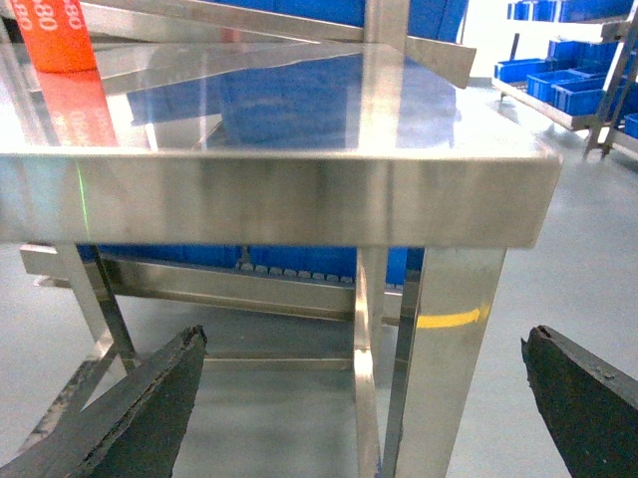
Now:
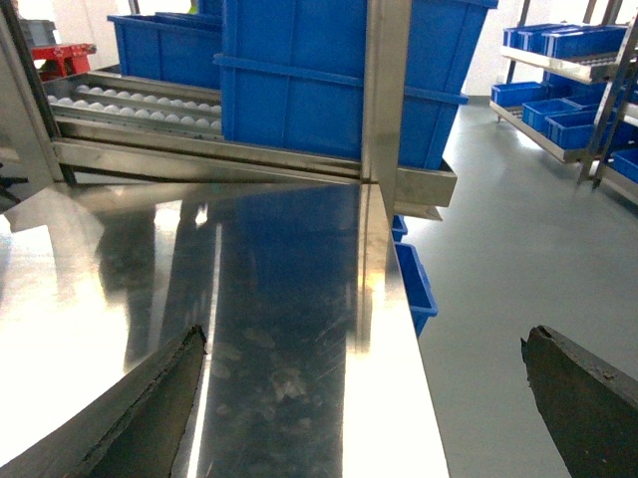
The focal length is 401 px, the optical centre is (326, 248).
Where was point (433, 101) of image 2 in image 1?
out of view
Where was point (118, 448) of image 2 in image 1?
on the gripper
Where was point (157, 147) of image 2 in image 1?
[127, 6]
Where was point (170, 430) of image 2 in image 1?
on the gripper
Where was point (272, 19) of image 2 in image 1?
out of view
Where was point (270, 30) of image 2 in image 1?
out of view
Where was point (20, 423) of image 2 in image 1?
out of view
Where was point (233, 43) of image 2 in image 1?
out of view
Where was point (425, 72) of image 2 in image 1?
out of view
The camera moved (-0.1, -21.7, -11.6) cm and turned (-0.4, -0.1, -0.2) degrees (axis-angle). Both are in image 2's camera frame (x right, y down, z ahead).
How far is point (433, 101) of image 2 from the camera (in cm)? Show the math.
Match in image 1: out of view, so can't triangulate
Estimated depth ≈ 75.5 cm
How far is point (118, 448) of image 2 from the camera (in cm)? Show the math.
Match in image 1: it moves with the camera, so can't triangulate
Estimated depth ≈ 7.0 cm
